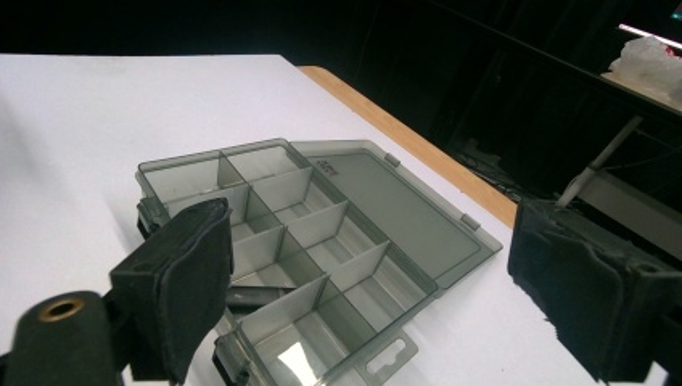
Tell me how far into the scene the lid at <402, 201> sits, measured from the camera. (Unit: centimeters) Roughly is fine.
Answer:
38 cm.
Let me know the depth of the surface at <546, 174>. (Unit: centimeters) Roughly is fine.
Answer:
175 cm.
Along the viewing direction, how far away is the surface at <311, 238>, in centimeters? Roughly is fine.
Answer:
28 cm.
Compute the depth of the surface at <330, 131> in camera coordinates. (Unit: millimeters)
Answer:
460 mm.
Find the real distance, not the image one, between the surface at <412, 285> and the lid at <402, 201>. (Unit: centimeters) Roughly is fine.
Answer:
13 cm.
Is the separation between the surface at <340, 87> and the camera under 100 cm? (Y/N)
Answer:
Y.
